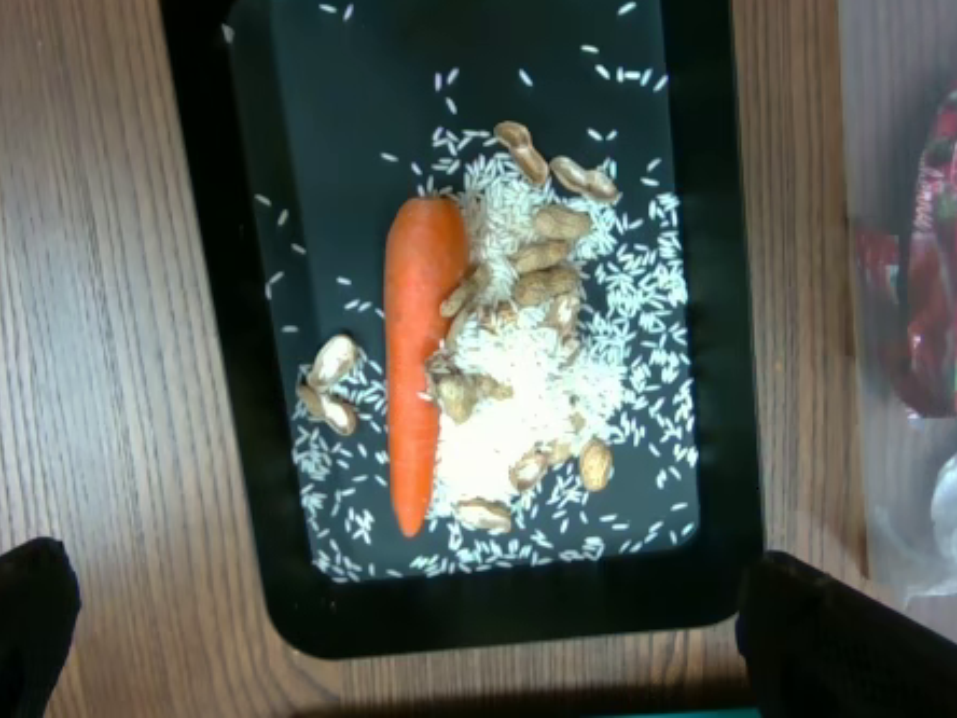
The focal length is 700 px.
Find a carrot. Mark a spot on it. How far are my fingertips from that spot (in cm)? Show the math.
Where the fingertips would meet: at (403, 579), depth ≈ 9.5 cm
Carrot: at (430, 242), depth ≈ 25.4 cm
Forward = object depth − fingertip depth = 25.4 − 9.5 = 15.9 cm
Right of the fingertips ≈ 0.8 cm
Down from the fingertips ≈ -6.6 cm
Total distance = √(forward² + right² + down²) = √(15.9² + 0.8² + (-6.6)²) = 17.2 cm
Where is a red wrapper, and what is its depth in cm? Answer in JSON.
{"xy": [936, 305], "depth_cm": 23.7}
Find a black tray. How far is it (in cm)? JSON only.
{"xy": [662, 589], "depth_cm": 29.0}
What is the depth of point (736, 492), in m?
0.285
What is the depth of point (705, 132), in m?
0.265
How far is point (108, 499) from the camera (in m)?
0.307
